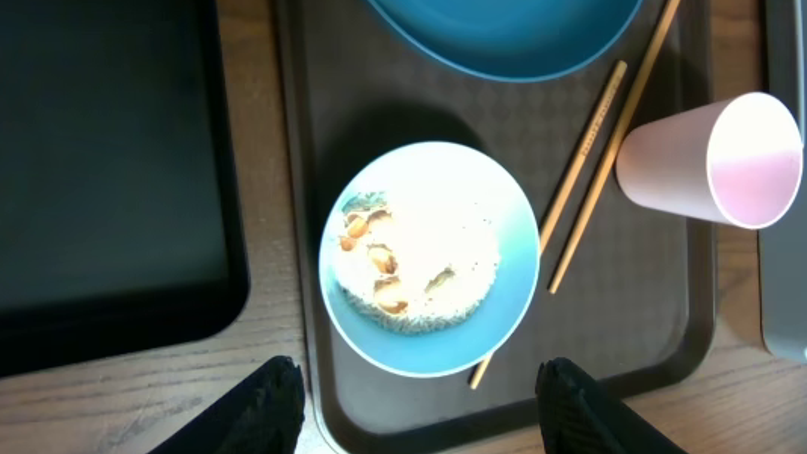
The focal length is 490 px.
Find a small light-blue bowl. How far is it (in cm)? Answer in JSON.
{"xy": [442, 170], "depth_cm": 26.6}
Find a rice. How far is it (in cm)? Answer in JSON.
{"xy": [416, 261], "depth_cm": 28.1}
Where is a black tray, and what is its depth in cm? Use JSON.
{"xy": [375, 97], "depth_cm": 28.2}
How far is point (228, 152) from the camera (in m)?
0.24
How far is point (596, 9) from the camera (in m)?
0.29
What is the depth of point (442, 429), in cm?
30.4
